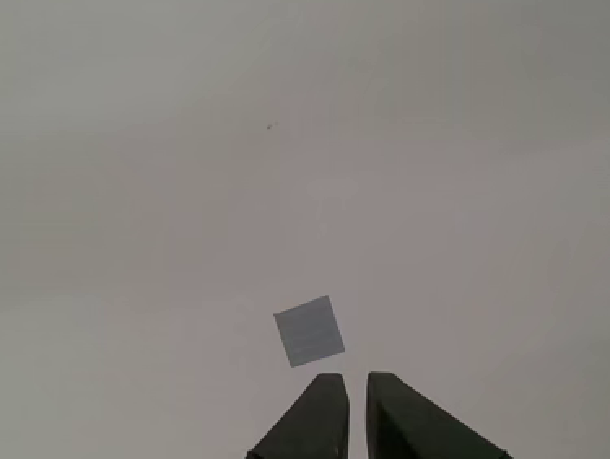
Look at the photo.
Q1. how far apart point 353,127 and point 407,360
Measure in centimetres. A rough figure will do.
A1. Somewhere around 10 cm.

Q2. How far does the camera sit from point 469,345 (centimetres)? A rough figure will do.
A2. 25 cm, roughly.

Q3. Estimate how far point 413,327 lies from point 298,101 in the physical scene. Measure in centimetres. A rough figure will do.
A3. Roughly 10 cm in a straight line.

